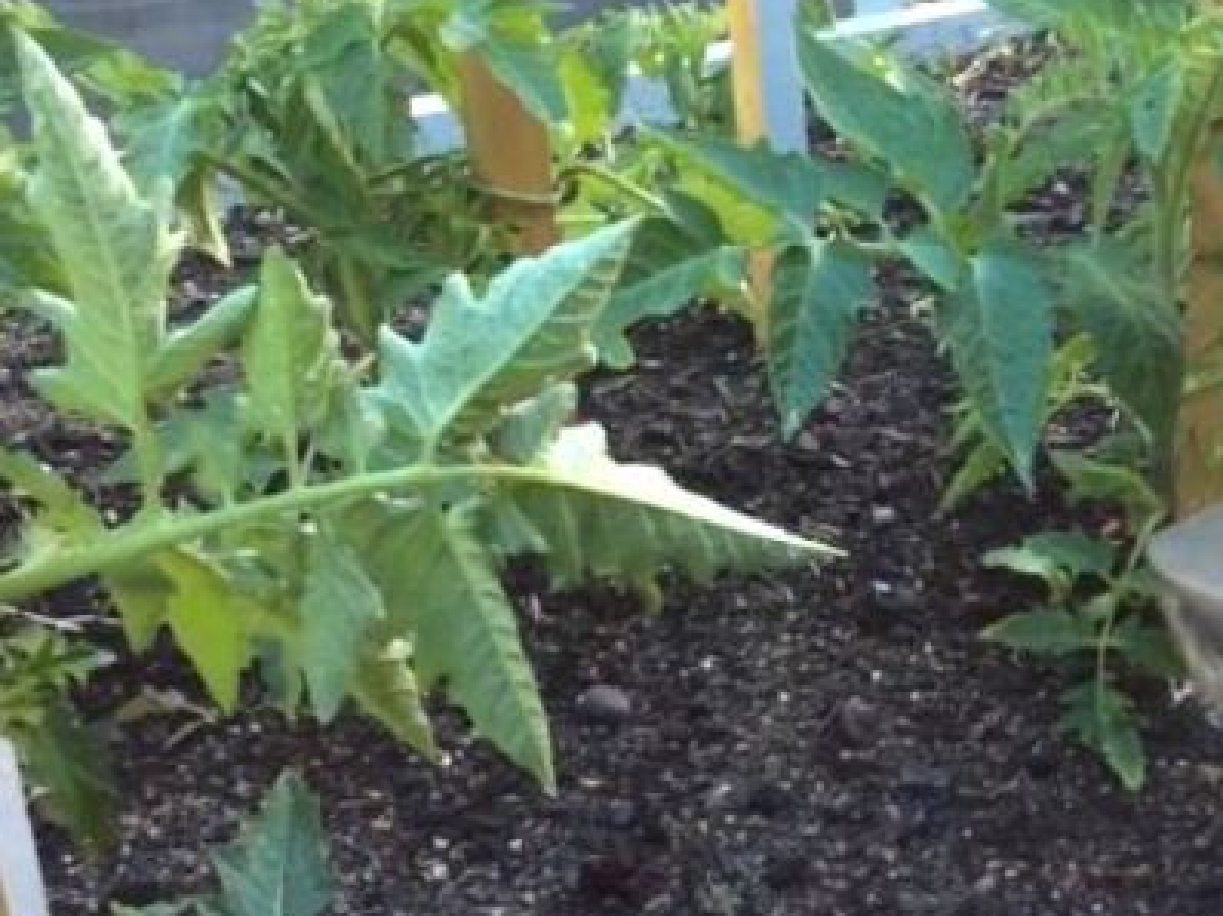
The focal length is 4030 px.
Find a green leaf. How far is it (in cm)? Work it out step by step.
Pixel: (93, 256)
Opposite edges: (32, 41), (127, 431)
Size in the image = sqrt((127 - 32)^2 + (431 - 41)^2) = 401 px
True size ≈ 10.4 cm
Depth = focal length * true size / size in the image = 4030 * 10.4 / 401 = 104.5 cm
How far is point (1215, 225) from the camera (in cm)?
139.1
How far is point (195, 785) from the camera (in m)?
1.382
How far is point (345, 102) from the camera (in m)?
1.389
